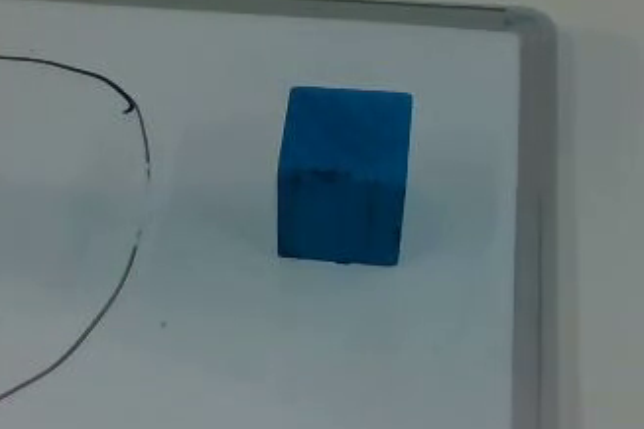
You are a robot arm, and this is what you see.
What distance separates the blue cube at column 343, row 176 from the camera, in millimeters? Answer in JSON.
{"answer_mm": 444}
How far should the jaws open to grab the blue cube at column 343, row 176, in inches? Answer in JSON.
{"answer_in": 1.9}
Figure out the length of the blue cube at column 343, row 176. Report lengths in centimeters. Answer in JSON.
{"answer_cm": 6.9}
